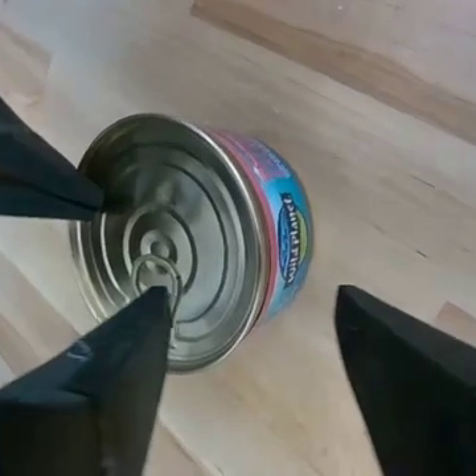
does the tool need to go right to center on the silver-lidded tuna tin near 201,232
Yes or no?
no
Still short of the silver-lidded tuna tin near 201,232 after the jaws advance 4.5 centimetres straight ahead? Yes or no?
no
